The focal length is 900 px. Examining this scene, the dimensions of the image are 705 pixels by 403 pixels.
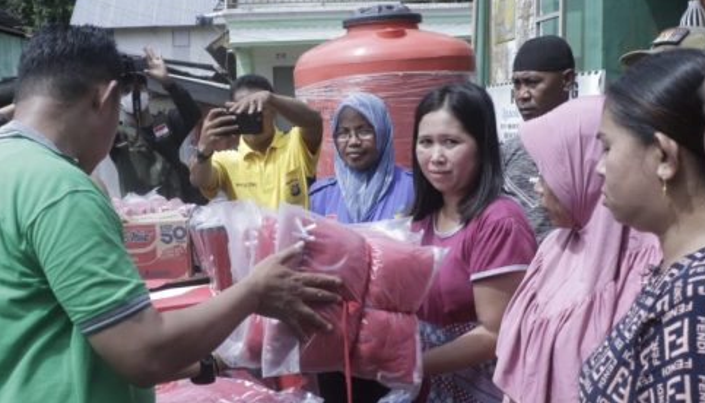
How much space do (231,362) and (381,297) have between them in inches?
16.5

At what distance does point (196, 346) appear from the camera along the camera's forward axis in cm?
166

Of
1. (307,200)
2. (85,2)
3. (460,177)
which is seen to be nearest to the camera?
(460,177)

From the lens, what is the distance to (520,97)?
13.5 ft

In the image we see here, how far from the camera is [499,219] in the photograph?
8.08 ft

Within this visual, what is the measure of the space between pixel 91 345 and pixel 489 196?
1.31 meters

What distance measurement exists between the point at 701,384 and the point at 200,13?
1168 inches

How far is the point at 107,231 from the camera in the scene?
160cm

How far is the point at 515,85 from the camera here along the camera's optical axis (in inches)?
165

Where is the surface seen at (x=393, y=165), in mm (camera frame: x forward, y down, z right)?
(3275, -129, 147)

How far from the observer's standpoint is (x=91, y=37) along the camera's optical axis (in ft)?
6.00

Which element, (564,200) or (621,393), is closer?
(621,393)

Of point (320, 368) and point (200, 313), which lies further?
point (320, 368)

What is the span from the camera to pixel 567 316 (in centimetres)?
203

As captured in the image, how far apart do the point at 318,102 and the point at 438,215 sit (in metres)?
2.44

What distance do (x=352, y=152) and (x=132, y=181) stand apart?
366 cm

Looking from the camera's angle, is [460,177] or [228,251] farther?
[460,177]

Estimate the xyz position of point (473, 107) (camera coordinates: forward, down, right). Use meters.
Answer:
(2.59, -0.27, 0.34)

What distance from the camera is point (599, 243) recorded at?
2.03m

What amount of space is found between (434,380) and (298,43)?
48.6ft

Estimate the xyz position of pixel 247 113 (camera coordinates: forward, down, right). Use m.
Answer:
(3.55, -0.35, -0.42)

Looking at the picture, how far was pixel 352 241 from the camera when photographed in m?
2.02

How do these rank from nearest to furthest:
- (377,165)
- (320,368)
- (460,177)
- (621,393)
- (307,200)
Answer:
(621,393) → (320,368) → (460,177) → (377,165) → (307,200)
